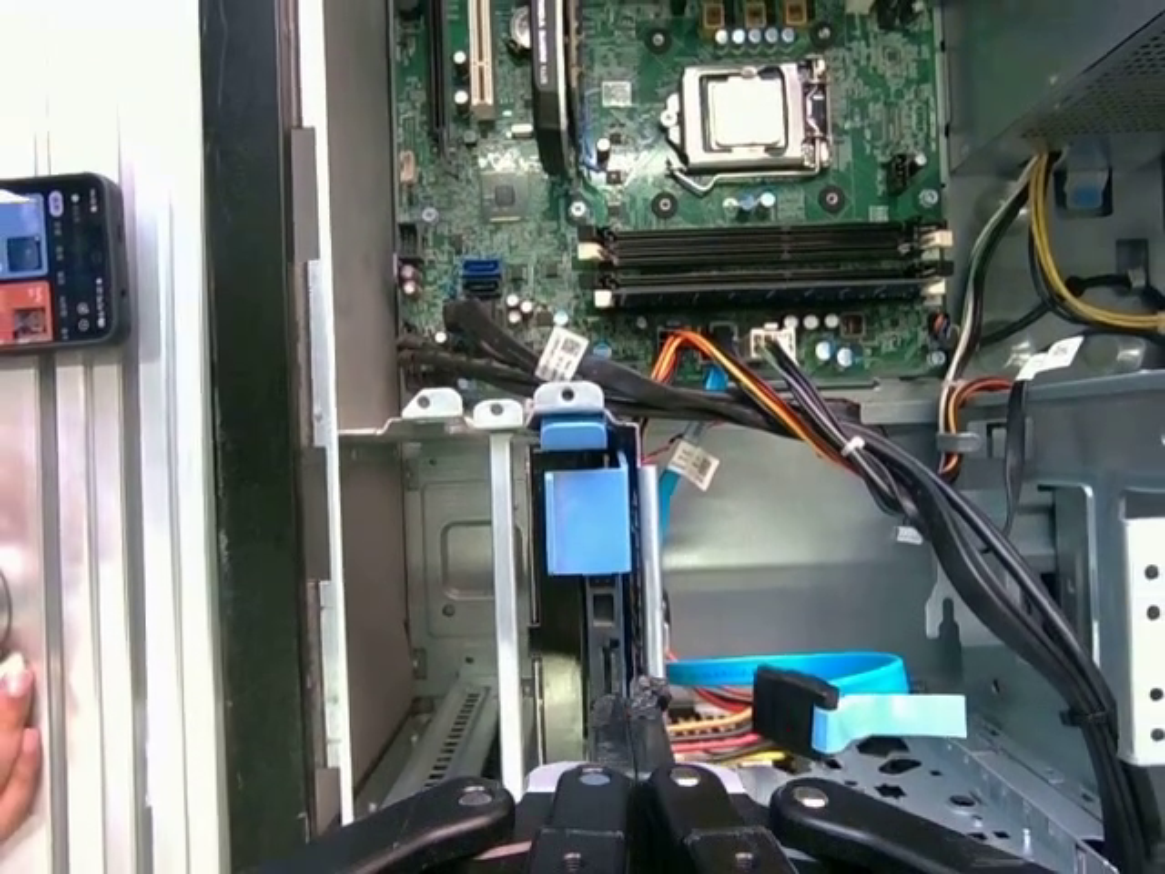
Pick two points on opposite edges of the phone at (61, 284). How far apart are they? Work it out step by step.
Actual span ≈ 7.9 cm
Endpoints: (56, 175), (65, 346)
Span in the image = √((65 − 56)² + (346 − 175)²) = 171 px
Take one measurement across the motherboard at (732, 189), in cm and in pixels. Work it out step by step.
Actual span ≈ 24.5 cm
Endpoints: (397, 189), (942, 189)
Span in the image = 942 − 397 = 545 px
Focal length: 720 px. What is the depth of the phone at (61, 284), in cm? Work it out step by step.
Depth = focal length × actual span / span in the image = 720 × 7.9 / 171 = 33.3 cm
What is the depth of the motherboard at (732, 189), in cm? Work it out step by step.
Depth = focal length × actual span / span in the image = 720 × 24.5 / 545 = 32.4 cm
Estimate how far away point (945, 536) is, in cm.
23.2
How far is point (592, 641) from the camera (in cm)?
18.6
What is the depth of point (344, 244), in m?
0.251
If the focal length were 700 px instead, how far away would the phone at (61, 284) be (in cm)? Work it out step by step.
Depth = focal length × actual span / span in the image = 700 × 7.9 / 171 = 32.3 cm
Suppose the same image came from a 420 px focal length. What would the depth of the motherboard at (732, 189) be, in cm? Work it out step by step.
Depth = focal length × actual span / span in the image = 420 × 24.5 / 545 = 18.9 cm
